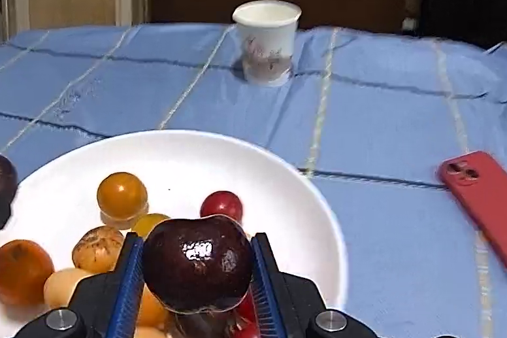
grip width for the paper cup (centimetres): 5.9
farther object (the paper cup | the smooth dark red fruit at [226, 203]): paper cup
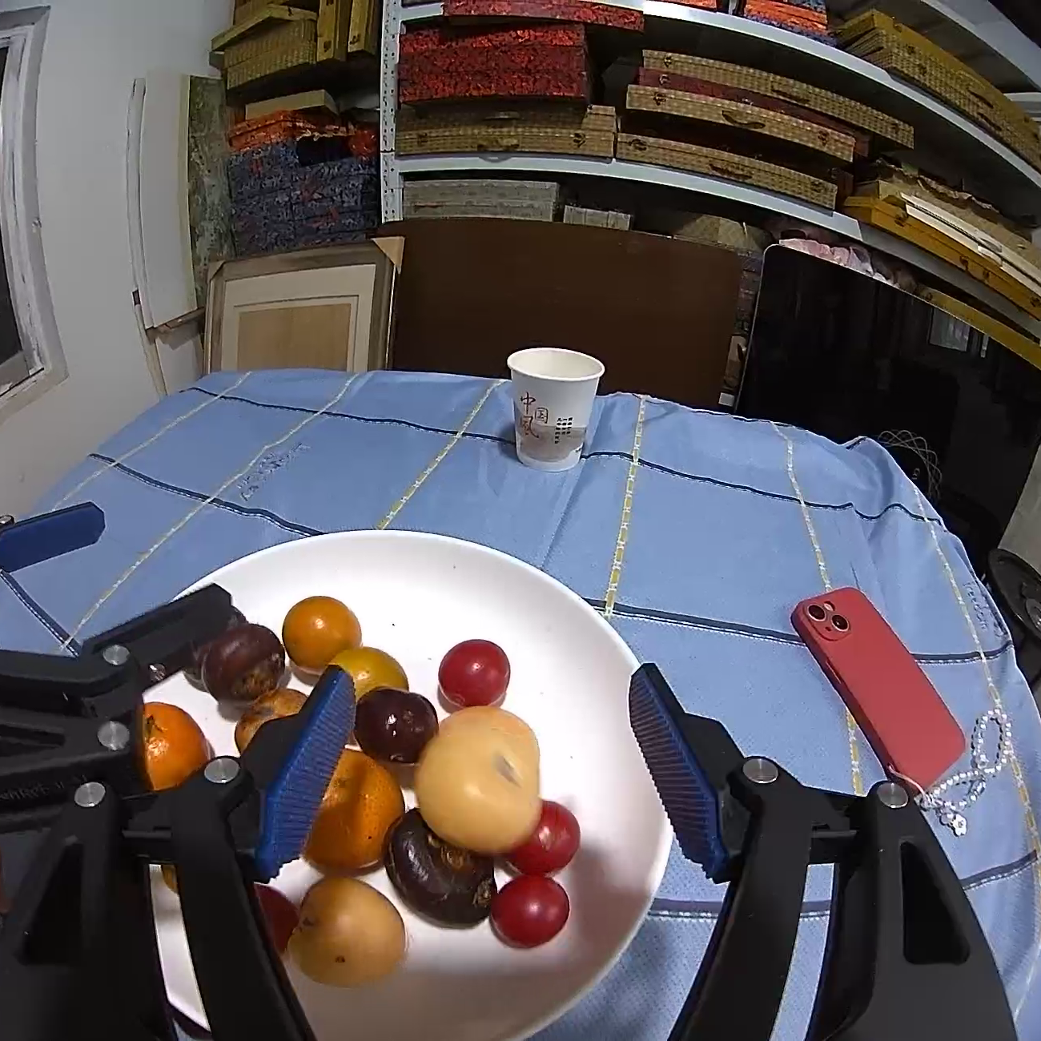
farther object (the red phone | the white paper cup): white paper cup
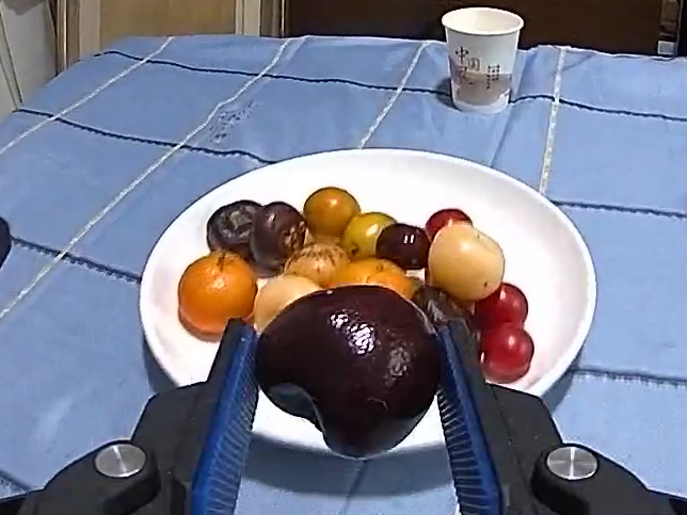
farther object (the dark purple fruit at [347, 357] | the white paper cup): white paper cup
